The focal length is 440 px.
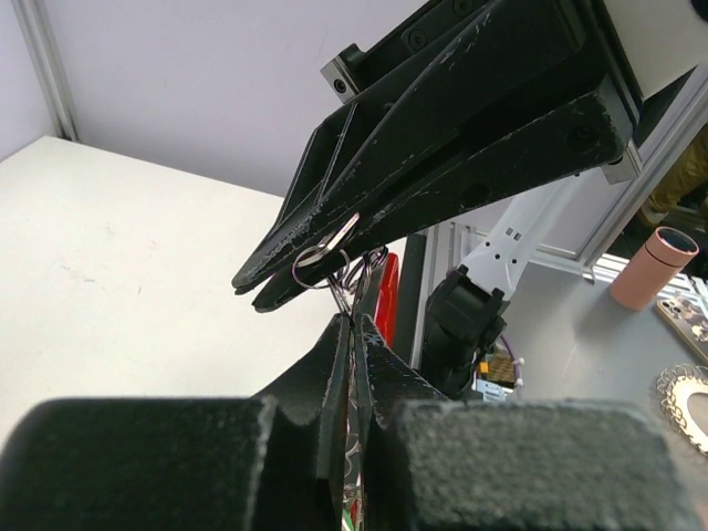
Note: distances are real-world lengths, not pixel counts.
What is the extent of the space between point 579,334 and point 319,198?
25.14 inches

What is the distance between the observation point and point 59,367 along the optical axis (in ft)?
1.597

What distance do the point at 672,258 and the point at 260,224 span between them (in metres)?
0.646

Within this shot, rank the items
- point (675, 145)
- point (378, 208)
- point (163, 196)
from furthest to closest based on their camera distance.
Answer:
point (163, 196)
point (675, 145)
point (378, 208)

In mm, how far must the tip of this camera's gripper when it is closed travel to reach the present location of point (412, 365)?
448

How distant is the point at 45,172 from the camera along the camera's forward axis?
0.717 metres

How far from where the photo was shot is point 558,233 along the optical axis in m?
0.775

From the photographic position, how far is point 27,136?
0.760 m

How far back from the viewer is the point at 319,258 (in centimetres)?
13.9

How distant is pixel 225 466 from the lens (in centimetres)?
3.1

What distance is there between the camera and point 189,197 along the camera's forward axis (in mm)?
737

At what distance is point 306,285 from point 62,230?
2.119 ft

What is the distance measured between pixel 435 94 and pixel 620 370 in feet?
2.150

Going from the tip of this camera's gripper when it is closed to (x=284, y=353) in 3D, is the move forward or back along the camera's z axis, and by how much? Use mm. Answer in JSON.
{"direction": "forward", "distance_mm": 406}

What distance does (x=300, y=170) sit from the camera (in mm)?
168

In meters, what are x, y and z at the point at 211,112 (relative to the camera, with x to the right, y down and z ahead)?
(-0.254, -0.281, 0.758)

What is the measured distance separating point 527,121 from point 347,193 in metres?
0.057

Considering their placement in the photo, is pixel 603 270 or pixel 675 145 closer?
pixel 675 145

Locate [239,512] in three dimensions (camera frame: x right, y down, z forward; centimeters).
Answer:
(-0.8, 1.6, 2.9)

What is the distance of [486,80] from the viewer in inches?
4.61

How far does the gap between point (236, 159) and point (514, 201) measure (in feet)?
1.748

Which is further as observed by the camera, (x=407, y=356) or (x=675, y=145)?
(x=675, y=145)

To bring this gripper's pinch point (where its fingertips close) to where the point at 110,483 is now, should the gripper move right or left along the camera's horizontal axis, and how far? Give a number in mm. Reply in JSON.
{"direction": "left", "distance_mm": 16}

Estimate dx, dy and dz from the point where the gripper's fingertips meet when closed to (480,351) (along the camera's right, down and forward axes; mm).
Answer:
(162, 85, 409)

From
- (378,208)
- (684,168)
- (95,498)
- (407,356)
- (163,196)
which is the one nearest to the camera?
(95,498)

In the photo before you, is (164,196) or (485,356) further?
(164,196)

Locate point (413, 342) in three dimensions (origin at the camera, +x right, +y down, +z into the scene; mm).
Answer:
(79, 97, 604)
